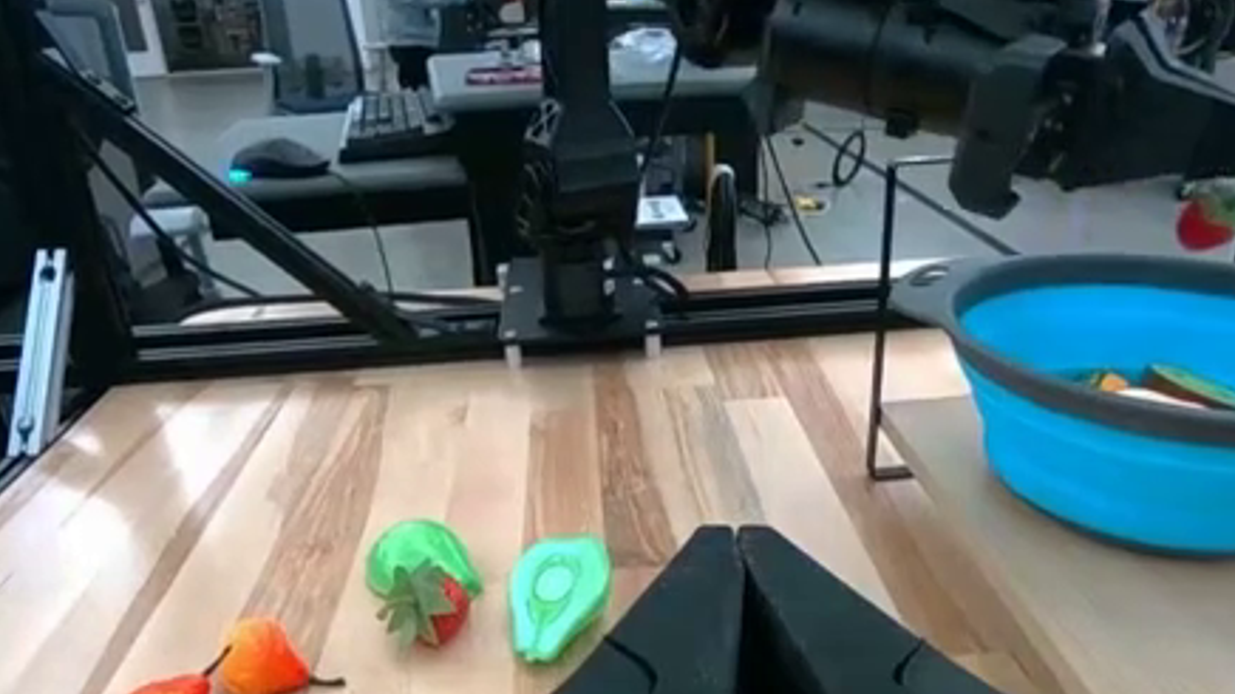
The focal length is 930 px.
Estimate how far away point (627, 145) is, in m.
0.65
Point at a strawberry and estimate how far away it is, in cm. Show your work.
Location: (426, 613)
Opposite edges: (401, 634), (455, 579)
Span in the image = √((455 − 401)² + (634 − 579)²) = 77 px
Actual span ≈ 3.3 cm
Distance = focal length × actual span / span in the image = 930 × 3.3 / 77 = 39.9 cm
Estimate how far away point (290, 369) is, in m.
0.71
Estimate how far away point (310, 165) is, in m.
1.06
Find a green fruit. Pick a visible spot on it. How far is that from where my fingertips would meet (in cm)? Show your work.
Where the fingertips would meet: pixel (743, 564), depth ≈ 10.9 cm
Green fruit: pixel (417, 542), depth ≈ 44.7 cm
Ahead = object depth − fingertip depth = 44.7 − 10.9 = 33.8 cm
Right of the fingertips ≈ -12.5 cm
Down from the fingertips ≈ 4.7 cm
Distance = √(ahead² + right² + down²) = √(33.8² + (-12.5)² + 4.7²) = 36.3 cm
